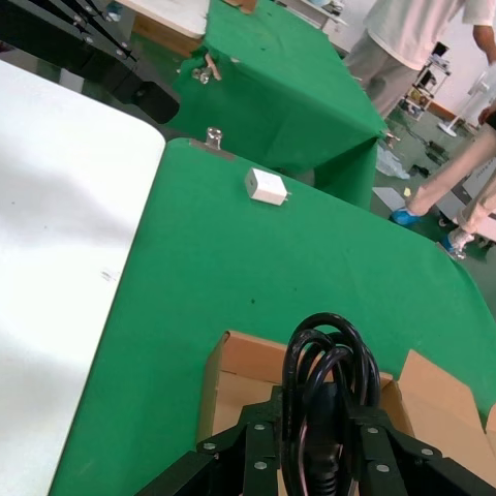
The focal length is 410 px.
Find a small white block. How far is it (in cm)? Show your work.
Location: (266, 186)
Opposite edges: (245, 181), (286, 193)
Size in the image = √((286 − 245)² + (193 − 181)²) = 43 px
Physical size ≈ 6.4 cm
Depth = focal length × physical size / size in the image = 410 × 6.4 / 43 = 61.0 cm
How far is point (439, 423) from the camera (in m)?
0.39
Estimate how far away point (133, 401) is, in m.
0.31
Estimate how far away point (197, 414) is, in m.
0.33
